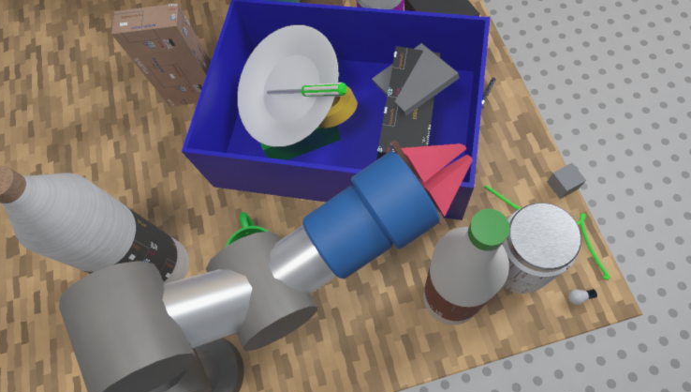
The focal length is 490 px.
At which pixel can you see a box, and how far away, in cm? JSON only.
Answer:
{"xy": [164, 51], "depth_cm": 69.3}

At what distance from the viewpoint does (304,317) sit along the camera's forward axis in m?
0.465

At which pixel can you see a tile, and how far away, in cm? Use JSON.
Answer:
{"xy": [419, 81], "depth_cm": 66.5}

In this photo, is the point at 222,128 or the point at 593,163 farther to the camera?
the point at 593,163

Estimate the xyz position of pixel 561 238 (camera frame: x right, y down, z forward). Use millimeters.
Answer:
(243, 48, 542)

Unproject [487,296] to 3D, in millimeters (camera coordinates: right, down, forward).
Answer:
(138, 98, 468)

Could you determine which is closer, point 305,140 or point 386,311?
point 386,311

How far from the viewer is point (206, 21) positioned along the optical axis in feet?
2.894

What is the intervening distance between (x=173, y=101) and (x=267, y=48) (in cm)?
19.8

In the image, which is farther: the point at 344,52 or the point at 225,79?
the point at 344,52

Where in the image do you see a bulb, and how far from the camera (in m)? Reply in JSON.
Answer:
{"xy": [581, 295], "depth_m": 0.620}

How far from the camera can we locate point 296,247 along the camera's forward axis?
1.452 feet

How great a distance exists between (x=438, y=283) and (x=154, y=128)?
0.559 meters

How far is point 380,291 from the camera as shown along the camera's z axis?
2.192ft

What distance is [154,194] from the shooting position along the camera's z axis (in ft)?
2.496

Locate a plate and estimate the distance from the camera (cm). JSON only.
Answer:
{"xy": [281, 70], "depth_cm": 71.8}

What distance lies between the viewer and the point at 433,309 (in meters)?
0.604

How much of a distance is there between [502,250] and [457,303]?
2.95 inches

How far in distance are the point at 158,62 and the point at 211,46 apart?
0.164 meters

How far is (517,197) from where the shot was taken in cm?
69.8

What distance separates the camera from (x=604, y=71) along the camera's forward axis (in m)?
1.587
